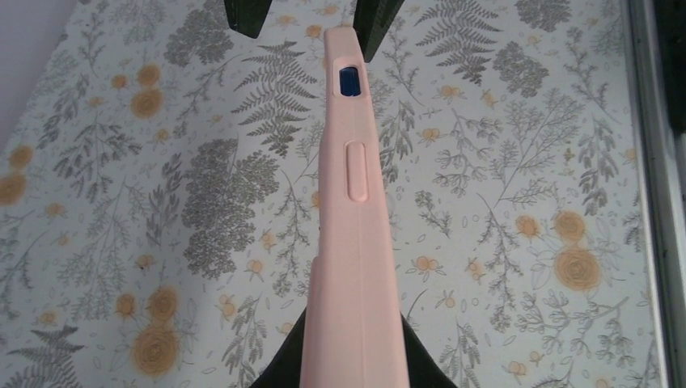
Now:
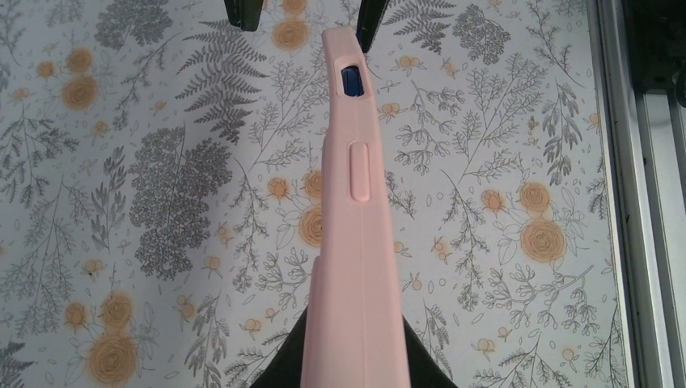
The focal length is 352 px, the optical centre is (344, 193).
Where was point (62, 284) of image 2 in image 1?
[116, 276]
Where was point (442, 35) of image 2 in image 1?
[483, 68]
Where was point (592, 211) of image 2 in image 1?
[628, 243]
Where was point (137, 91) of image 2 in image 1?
[197, 104]
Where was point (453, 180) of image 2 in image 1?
[489, 204]
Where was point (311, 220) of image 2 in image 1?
hidden
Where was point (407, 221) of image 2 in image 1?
[443, 240]
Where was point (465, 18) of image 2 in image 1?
[505, 53]
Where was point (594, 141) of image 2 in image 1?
[631, 176]
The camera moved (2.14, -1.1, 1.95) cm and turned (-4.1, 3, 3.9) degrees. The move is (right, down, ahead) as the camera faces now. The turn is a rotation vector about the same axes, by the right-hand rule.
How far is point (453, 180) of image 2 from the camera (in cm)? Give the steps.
Match in image 1: (489, 204)
Lens distortion: small
Without the rotation = (489, 204) rotated by (4.1, -3, -3.9) degrees = (468, 170)
Shift in x = 468 - 453 = 15 px
Pixels from centre = 468 - 344 = 124 px
Depth = (focal length * move right - pixels from centre * move ahead) / shift = (352 * 2.14 - 124 * 1.95) / 15 = (753.28 - 241.8) / 15 = 511.48 / 15 = 34.1 cm
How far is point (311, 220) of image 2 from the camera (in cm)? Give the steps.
Match in image 1: hidden, so can't triangulate
Depth by eye ~ 33.1 cm
